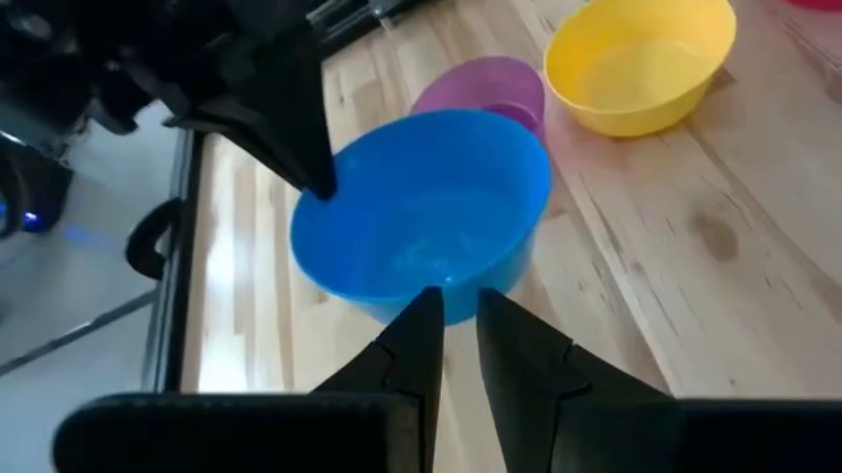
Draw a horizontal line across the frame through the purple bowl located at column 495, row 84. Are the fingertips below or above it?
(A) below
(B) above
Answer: (A) below
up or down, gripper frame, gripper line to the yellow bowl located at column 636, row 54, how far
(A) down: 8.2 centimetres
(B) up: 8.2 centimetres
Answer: (B) up: 8.2 centimetres
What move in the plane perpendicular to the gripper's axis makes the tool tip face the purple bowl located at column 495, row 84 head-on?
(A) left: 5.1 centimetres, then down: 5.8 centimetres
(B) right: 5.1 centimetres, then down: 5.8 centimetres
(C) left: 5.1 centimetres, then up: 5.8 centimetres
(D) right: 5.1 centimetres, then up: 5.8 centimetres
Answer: (D) right: 5.1 centimetres, then up: 5.8 centimetres
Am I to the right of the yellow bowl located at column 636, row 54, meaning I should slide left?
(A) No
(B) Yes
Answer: (A) No
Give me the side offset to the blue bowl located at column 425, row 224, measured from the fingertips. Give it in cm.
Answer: left: 1.0 centimetres
